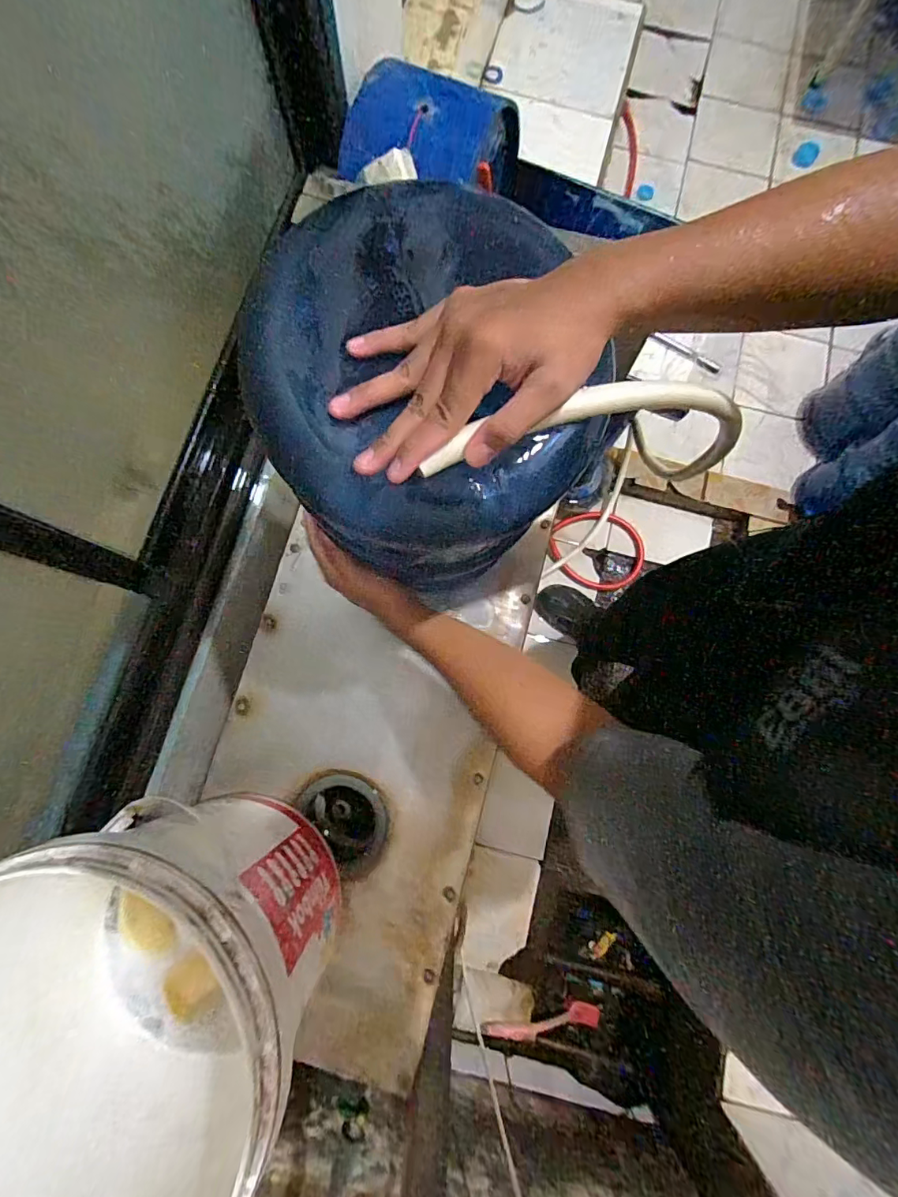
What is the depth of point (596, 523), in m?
1.450
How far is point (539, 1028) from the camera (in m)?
1.269
